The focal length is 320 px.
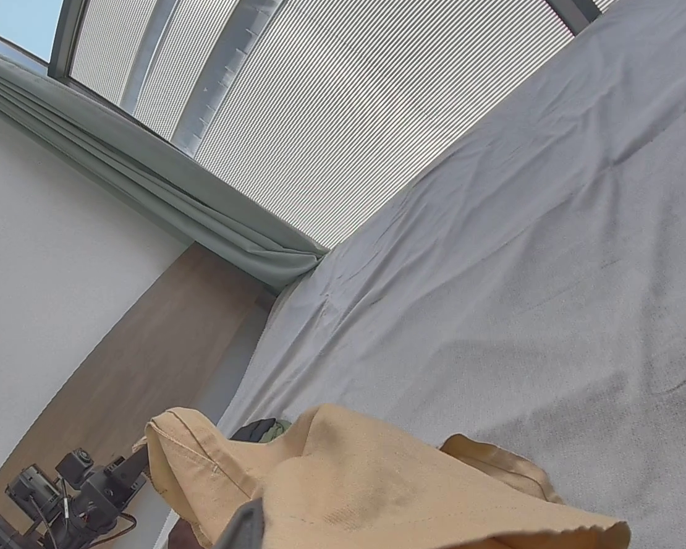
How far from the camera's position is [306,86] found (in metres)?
1.114

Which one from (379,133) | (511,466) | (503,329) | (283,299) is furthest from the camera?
(283,299)

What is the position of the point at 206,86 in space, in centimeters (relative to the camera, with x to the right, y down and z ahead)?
(-49.9, -77.1, 113.6)

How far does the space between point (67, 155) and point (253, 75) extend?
3.288 ft

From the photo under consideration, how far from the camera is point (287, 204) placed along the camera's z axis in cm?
135.6

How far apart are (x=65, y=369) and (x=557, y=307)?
3.957 feet

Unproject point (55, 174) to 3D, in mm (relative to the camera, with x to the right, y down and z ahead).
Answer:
(-1318, -556, 1137)

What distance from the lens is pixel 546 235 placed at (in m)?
0.407

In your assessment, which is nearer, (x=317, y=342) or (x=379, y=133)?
(x=317, y=342)

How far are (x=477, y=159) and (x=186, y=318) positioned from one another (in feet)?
3.578

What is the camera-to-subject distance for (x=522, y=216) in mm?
477

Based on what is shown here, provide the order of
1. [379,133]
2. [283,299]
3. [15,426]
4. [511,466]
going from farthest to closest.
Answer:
[283,299] > [379,133] > [15,426] > [511,466]

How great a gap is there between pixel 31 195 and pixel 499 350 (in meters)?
1.698

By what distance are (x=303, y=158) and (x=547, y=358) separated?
1158 mm

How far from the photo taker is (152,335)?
39.15 inches

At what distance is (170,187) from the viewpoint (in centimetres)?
120.8

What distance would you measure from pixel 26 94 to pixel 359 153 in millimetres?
1581

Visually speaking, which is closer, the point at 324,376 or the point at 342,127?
the point at 324,376

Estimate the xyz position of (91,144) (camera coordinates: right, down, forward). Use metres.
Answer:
(-1.051, -0.625, 1.104)

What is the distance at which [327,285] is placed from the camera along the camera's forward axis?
1023 millimetres

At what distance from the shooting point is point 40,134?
3.585ft

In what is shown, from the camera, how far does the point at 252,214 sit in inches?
50.59

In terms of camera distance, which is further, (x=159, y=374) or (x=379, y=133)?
(x=379, y=133)
